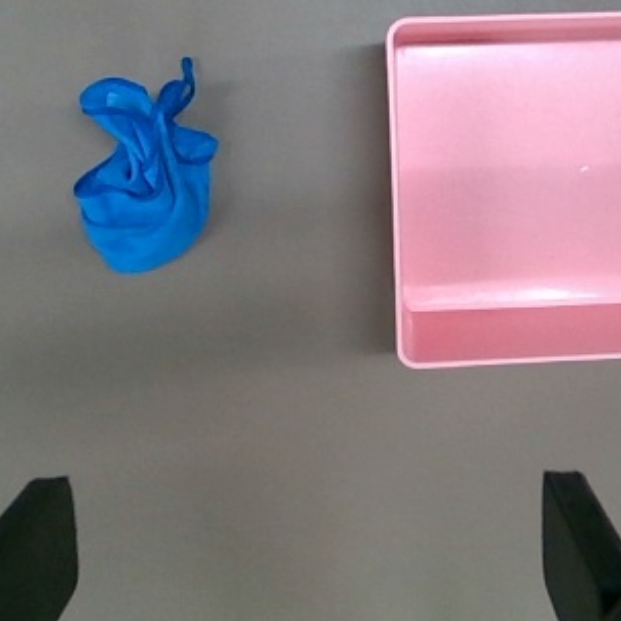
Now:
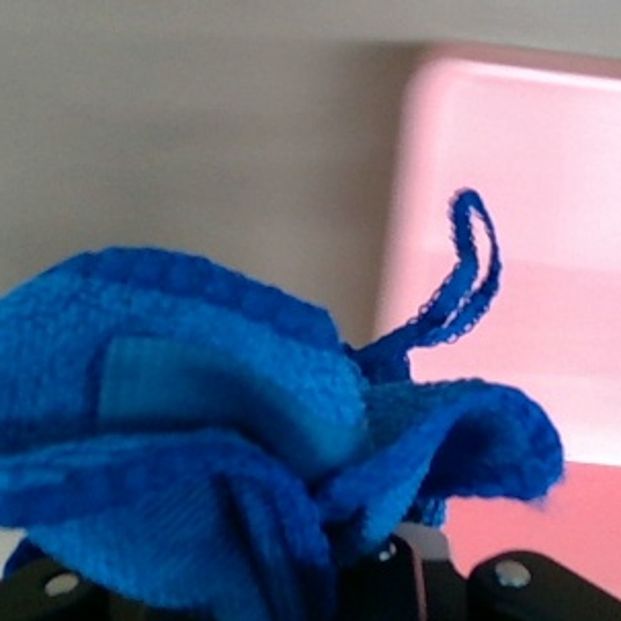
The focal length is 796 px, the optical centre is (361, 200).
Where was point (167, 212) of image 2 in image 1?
[250, 169]
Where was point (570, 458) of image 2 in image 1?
[532, 303]
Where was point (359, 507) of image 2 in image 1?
on the gripper
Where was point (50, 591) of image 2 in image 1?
on the gripper
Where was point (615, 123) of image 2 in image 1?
[506, 71]
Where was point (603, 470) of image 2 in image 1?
[555, 307]
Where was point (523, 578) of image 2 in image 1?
on the gripper
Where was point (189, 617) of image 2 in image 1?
on the gripper
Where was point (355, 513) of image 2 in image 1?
on the gripper
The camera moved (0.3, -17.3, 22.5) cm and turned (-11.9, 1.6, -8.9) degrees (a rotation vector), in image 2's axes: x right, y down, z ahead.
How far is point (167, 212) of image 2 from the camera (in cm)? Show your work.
In image 1: (250, 169)
Lens distortion: small
With the camera's turn undone = (250, 169) rotated by (11.9, -1.6, 8.9) degrees = (243, -20)
Disparity in y = -20 - 212 = -232 px
Pixels from centre = -20 - 200 = -220 px
Depth = (focal length * move down - pixels from centre * move ahead) / disparity = (796 * (-17.3) - (-220) * 22.5) / (-232) = (-13770.8 - (-4950)) / (-232) = -8820.8 / (-232) = 38.0 cm
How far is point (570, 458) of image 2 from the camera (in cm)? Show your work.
In image 1: (532, 303)
Lens distortion: small
With the camera's turn undone = (532, 303) rotated by (11.9, -1.6, 8.9) degrees = (503, 161)
Disparity in y = 161 - 458 = -297 px
Pixels from centre = 161 - 200 = -39 px
Depth = (focal length * move down - pixels from centre * move ahead) / disparity = (796 * (-17.3) - (-39) * 22.5) / (-297) = (-13770.8 - (-877.5)) / (-297) = -12893.3 / (-297) = 43.4 cm
